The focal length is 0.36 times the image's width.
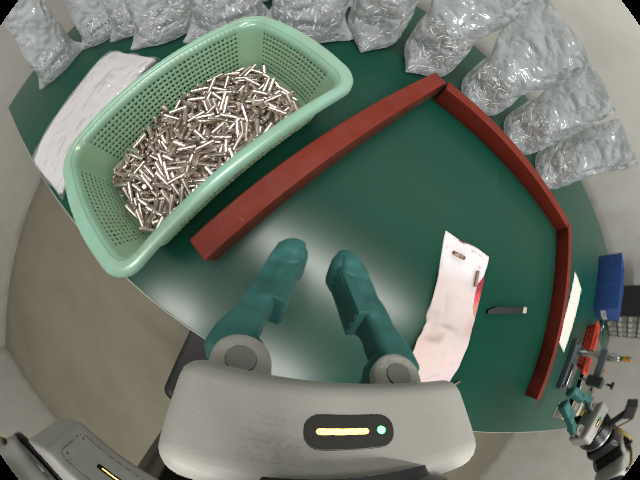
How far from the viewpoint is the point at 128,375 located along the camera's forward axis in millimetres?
769

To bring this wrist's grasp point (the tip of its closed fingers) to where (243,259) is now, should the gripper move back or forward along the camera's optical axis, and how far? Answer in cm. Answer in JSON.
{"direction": "forward", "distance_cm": 11.1}

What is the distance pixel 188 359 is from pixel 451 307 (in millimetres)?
808

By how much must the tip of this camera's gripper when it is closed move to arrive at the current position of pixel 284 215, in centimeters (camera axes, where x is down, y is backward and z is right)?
(-3.8, -12.4, -3.7)

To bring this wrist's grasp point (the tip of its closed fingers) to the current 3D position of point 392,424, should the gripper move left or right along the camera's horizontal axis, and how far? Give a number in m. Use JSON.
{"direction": "right", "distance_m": 0.017}

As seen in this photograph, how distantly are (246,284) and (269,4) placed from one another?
1.718 ft

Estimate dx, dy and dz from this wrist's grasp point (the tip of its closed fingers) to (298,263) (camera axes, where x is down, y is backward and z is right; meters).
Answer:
(-0.001, 0.019, -0.008)

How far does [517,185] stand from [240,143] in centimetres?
48.7

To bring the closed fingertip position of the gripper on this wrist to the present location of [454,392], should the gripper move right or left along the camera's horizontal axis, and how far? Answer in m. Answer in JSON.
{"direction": "right", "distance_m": 0.038}

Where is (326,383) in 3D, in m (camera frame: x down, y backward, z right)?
(0.032, -0.045, 0.001)

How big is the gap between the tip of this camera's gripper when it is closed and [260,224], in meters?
0.136

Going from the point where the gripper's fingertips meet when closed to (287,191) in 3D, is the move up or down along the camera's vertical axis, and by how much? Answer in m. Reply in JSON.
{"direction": "up", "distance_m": 0.057}

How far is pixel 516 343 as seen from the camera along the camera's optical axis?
0.293 m

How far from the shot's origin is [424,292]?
0.266 m

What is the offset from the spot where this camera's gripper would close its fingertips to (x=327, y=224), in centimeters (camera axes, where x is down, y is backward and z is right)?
(-2.9, -13.1, 1.0)

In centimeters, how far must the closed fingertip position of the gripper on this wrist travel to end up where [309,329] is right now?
14.3

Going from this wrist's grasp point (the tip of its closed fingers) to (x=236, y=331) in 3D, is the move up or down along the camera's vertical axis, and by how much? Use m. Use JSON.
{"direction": "down", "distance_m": 0.017}

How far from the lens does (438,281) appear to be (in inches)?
10.46

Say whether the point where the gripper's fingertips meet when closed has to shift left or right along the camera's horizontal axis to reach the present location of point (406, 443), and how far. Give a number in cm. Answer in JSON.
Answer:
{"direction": "right", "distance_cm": 2.0}

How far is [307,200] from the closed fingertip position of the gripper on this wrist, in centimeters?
14.2
